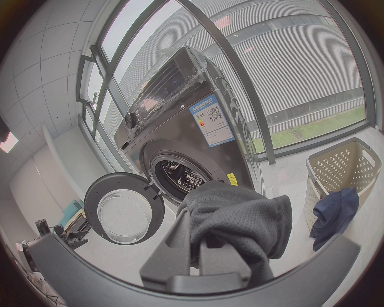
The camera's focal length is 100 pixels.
What is the Euclidean distance between the surface at <186, 172> and the surface at <208, 167>? Tell me briefly.
Just about 50.8 cm.

The surface at <148, 197> further away than the surface at <96, 151>? Reply YES or NO.
NO

How far is the surface at <188, 164> from where the picture was taken? Answer in a sentence.
Its depth is about 33.7 cm.

Taking 120 cm as the threshold, is the surface at <243, 78> beyond it from the camera? Reply YES or NO.
NO

Which one is closer to the lens, the surface at <208, 167> or the surface at <186, 172>, in this image? Answer in a sentence.
Pretty sure it's the surface at <208, 167>.

Determine whether the surface at <269, 171> is located at a distance greater than 43 cm from the camera. Reply YES or NO.
YES

